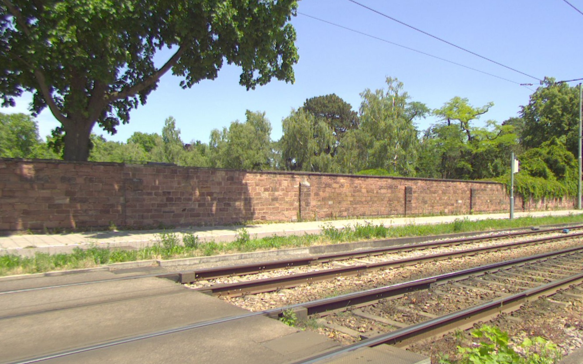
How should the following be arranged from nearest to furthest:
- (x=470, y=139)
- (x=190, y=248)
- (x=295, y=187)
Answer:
(x=190, y=248) → (x=295, y=187) → (x=470, y=139)

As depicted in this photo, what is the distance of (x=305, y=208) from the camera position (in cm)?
1828

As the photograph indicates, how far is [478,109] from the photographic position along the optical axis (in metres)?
55.9

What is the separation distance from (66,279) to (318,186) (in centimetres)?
1301

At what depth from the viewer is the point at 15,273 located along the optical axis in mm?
6863

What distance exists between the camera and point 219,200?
15.8m

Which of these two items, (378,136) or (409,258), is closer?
(409,258)

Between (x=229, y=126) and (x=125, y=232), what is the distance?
67.3 metres

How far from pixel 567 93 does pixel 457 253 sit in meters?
55.1

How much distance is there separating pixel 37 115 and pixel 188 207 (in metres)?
5.65

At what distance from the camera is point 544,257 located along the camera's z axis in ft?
33.7

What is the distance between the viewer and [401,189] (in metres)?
22.7

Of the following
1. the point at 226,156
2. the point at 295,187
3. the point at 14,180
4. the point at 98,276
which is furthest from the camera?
the point at 226,156

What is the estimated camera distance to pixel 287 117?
184 feet

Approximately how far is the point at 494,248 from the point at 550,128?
58.2m

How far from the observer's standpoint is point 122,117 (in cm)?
1768

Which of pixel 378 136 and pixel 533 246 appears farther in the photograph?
pixel 378 136

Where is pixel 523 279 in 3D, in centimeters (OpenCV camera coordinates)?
(429, 173, 791)

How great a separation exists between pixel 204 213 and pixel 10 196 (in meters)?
5.79

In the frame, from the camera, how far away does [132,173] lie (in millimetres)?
13821

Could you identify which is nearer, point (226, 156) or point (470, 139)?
point (470, 139)

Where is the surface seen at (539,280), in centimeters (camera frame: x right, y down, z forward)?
(457, 176, 789)

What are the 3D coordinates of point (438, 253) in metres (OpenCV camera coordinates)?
(3.93, 1.84, 11.50)
